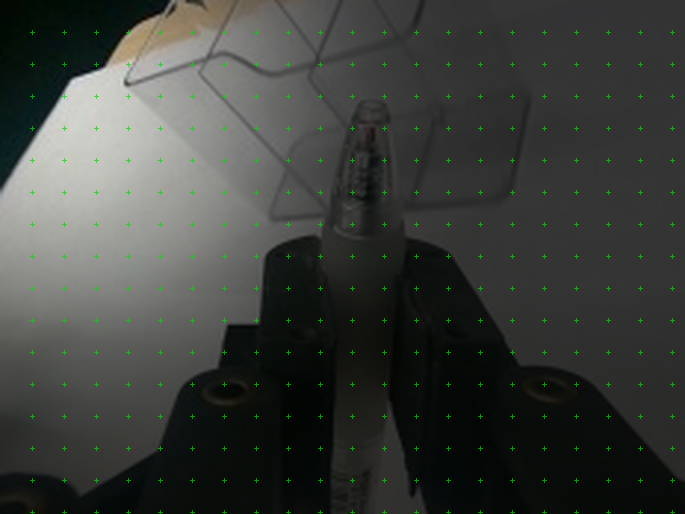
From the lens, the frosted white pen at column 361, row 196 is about 9.0 cm away.
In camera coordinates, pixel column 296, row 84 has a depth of 22.3 cm.
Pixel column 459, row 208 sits 26.4 cm from the camera.
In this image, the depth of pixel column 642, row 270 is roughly 21.1 cm.
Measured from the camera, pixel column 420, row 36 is 20.2 cm away.
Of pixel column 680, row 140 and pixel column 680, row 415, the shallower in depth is pixel column 680, row 415.
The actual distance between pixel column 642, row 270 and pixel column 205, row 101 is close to 16.6 cm.
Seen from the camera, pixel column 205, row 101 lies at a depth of 24.6 cm.
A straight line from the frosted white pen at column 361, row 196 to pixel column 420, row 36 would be 13.0 cm long.
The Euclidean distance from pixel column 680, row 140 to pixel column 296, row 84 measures 13.4 cm.
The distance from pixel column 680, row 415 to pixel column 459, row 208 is 11.3 cm.
